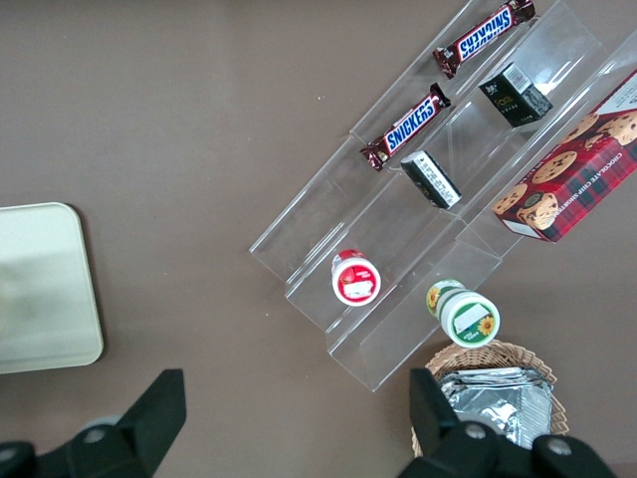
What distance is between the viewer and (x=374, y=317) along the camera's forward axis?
56.0 centimetres

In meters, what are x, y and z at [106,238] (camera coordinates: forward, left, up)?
(0.601, 0.329, -0.004)

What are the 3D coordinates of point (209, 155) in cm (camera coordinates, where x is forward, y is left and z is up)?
(58.6, 17.1, 11.9)

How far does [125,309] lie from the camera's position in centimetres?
61.9

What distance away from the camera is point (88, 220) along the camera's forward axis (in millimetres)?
594

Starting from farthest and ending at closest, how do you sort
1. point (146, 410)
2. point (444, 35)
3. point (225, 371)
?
point (225, 371), point (444, 35), point (146, 410)

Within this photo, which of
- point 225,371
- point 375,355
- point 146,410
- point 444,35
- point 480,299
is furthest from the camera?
point 225,371

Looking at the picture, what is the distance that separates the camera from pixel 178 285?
0.614 metres

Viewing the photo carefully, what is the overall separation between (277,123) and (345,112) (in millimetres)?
103

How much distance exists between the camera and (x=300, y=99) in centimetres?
57.8

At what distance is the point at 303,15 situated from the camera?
1.847 feet

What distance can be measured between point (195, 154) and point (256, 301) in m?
0.241

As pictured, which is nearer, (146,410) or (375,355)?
(146,410)

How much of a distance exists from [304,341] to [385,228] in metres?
0.221

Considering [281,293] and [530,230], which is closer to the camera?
[530,230]

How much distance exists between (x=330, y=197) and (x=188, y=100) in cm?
25.0

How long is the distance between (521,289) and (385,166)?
0.989 ft

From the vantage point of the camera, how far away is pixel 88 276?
23.86 inches

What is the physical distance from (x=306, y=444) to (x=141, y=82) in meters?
0.616

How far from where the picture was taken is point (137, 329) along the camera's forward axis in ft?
2.048

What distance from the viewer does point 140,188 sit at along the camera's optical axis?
59.0 cm

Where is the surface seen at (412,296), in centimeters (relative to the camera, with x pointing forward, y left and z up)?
(51.0, -11.4, -7.8)

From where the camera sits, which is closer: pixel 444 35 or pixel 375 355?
pixel 375 355
